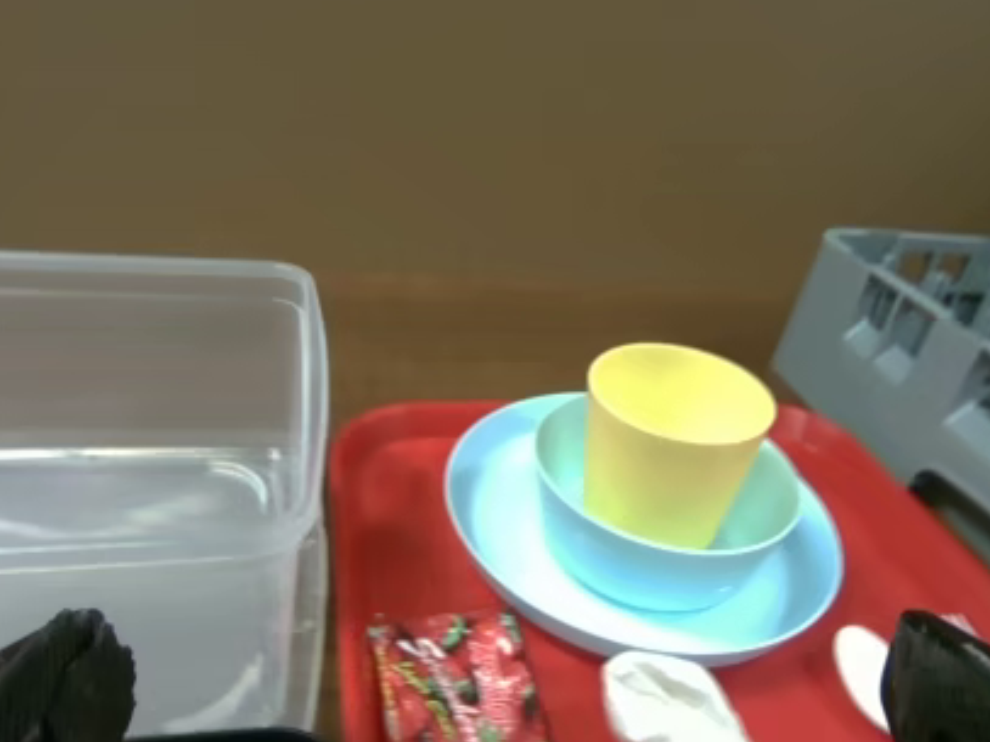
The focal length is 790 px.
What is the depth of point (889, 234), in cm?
54.5
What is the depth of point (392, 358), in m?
0.511
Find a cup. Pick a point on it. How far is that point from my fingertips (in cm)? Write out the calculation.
Where the fingertips would meet: at (499, 652), depth ≈ 9.5 cm
Cup: at (682, 407), depth ≈ 35.0 cm
Forward = object depth - fingertip depth = 35.0 - 9.5 = 25.5 cm
Right of the fingertips ≈ 7.8 cm
Down from the fingertips ≈ -1.8 cm
Straight-line distance = sqrt(forward^2 + right^2 + down^2) = sqrt(25.5^2 + 7.8^2 + (-1.8)^2) = 26.7 cm
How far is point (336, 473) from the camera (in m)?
0.381
